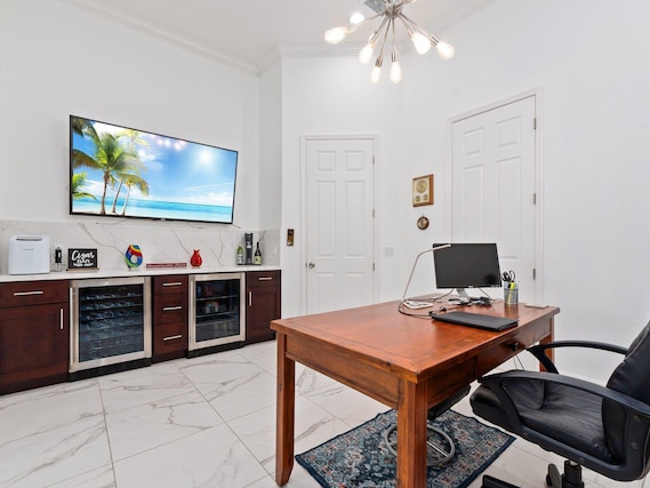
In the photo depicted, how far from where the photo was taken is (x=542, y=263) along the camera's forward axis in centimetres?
271

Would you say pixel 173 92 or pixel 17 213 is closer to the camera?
pixel 17 213

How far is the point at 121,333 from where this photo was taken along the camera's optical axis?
9.88 feet

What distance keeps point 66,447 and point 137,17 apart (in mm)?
4033

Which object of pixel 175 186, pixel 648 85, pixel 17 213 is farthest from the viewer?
pixel 175 186

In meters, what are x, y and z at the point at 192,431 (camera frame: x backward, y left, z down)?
(-2.02, 0.83, 1.17)

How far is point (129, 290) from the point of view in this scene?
3.05 m

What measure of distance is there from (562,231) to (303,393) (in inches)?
97.2

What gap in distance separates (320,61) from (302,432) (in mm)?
3955

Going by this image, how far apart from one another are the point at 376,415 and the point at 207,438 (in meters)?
1.09

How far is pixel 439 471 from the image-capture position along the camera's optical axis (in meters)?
1.65

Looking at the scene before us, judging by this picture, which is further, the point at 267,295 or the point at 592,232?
the point at 267,295

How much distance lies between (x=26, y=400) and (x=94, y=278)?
0.97 metres

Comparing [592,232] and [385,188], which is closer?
[592,232]

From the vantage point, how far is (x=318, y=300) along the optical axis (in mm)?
3953

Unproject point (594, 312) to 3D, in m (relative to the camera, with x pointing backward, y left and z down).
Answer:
(-2.42, -2.05, 0.52)

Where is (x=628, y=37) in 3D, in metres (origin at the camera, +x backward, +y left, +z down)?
(-2.27, -2.17, -1.48)

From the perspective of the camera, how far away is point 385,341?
4.22 feet

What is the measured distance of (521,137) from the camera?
285 cm

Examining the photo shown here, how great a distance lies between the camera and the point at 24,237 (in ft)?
8.80

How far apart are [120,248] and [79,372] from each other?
1.25m

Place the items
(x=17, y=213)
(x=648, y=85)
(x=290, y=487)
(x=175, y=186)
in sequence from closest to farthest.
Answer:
(x=290, y=487)
(x=648, y=85)
(x=17, y=213)
(x=175, y=186)

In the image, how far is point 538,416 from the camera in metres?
1.21
